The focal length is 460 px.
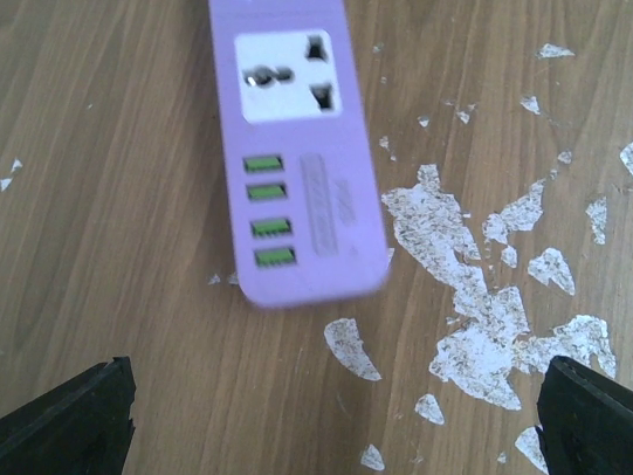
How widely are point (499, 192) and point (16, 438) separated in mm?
162

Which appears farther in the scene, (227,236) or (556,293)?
(227,236)

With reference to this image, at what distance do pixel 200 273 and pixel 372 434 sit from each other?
0.299ft

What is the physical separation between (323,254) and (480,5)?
0.129 metres

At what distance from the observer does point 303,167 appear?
0.153 meters

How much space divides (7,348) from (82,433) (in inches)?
6.37

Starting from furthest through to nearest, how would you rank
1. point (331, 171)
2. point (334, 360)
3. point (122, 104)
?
point (122, 104) > point (334, 360) > point (331, 171)

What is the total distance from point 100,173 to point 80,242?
32 millimetres

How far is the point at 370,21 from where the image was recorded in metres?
0.195

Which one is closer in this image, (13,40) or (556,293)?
(556,293)

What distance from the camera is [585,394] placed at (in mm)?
71

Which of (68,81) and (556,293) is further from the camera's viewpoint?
(68,81)

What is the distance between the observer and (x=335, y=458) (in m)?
0.168

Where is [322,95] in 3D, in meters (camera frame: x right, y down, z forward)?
(0.002, -0.049, 0.158)

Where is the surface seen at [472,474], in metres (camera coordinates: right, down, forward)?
(0.054, 0.082, 0.159)

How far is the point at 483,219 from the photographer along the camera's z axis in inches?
6.80

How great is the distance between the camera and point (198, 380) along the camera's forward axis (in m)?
0.182

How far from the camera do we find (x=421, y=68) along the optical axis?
7.37 inches

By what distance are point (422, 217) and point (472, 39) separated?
0.078 meters

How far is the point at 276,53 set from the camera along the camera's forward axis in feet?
0.525

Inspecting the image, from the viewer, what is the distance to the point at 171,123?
0.204 metres

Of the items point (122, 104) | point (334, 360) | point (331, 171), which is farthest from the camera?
point (122, 104)

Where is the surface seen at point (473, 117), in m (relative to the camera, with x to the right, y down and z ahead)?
(0.063, -0.048, 0.180)
